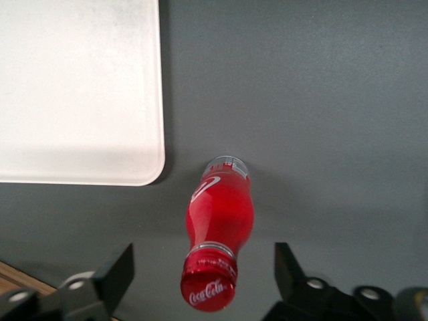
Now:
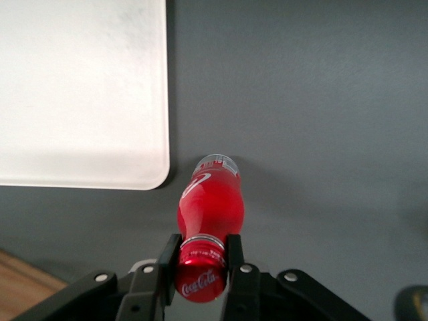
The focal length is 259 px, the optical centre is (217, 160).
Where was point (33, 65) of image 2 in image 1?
[9, 45]
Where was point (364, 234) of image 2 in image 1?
[384, 235]
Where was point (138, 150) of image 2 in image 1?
[129, 142]
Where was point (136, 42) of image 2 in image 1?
[124, 18]
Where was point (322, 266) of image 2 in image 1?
[336, 270]
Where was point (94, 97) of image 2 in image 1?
[79, 82]
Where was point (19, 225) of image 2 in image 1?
[2, 225]
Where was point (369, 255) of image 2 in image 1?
[390, 258]
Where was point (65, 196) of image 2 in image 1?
[51, 193]
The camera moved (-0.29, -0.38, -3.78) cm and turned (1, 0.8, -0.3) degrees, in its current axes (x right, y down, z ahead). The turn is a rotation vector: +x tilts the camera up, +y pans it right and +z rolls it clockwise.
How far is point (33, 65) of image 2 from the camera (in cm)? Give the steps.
Match in image 1: (9, 45)
Lens distortion: small
With the camera's turn undone = (9, 45) rotated by (-1, -0.8, 0.3) degrees = (5, 48)
Shift in x = 5 − 33 = -28 px
Pixels from centre = 5 − 217 = -212 px
Depth = (focal length × move right − pixels from centre × move ahead) ÷ shift = (259 × (-0.29) − (-212) × (-3.78)) ÷ (-28) = (-75.11 − 801.36) ÷ (-28) = -876.47 ÷ (-28) = 31.3 cm
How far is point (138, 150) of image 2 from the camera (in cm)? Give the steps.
Match in image 1: (129, 142)
Lens distortion: small
With the camera's turn undone = (129, 142) rotated by (-1, -0.8, 0.3) degrees = (125, 146)
Shift in x = 125 − 138 = -13 px
Pixels from centre = 125 − 217 = -92 px
Depth = (focal length × move right − pixels from centre × move ahead) ÷ shift = (259 × (-0.29) − (-92) × (-3.78)) ÷ (-13) = (-75.11 − 347.76) ÷ (-13) = -422.87 ÷ (-13) = 32.5 cm
